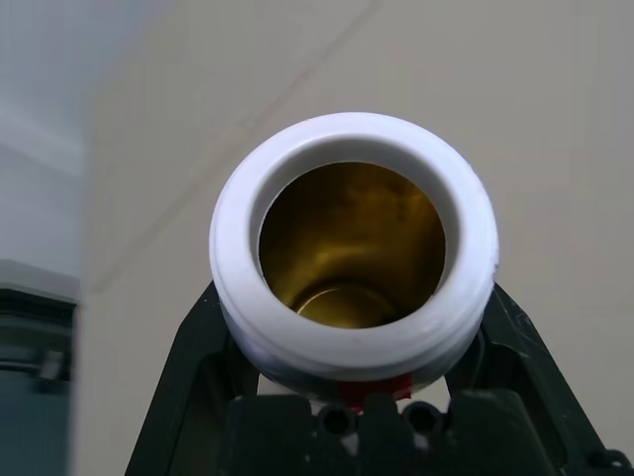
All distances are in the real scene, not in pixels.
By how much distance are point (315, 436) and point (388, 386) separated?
17 mm

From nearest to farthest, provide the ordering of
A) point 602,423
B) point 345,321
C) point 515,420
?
point 515,420
point 345,321
point 602,423

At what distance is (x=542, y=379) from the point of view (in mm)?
72

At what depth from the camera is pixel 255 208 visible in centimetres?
8.0

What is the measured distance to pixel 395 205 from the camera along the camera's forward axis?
95 millimetres

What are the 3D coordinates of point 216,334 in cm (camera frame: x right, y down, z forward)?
(-2.2, 2.1, 8.5)

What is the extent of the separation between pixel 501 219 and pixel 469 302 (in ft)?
0.613

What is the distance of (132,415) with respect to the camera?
35.7cm

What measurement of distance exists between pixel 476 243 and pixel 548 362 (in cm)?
2.8

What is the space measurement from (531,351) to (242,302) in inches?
2.26

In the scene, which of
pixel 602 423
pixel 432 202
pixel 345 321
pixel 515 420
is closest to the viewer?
pixel 515 420

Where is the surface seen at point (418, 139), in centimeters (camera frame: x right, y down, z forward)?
(2.1, -2.1, 8.2)

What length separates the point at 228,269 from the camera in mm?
72

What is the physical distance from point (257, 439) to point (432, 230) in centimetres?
5.7

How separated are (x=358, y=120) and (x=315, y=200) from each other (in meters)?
0.022

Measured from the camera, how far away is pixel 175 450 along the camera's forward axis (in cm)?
6.4

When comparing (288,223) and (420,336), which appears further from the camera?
(288,223)

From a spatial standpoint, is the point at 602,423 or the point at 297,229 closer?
the point at 297,229

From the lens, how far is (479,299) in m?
0.068

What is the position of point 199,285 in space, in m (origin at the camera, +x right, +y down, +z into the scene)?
(-0.114, 0.044, 0.374)

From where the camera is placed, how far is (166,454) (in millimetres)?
63

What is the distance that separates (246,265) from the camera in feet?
0.238
